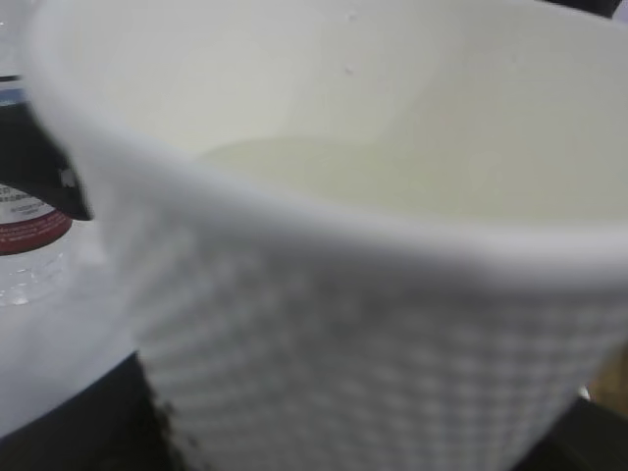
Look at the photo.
Prompt: I want to know how far the surface at column 116, row 391 is from the camera. In cm, please. Just the number.
Response: 8.2

Prompt: Is the surface at column 99, row 431 nearer the camera than the surface at column 12, row 295 is?
Response: yes

Prompt: What's the distance to the surface at column 138, row 419 from the camera position in cm? Just the number.
Response: 7.6

Prompt: Checking: how far is the surface at column 144, row 381 from my camera right now in cm? Just the number.
Response: 8.5

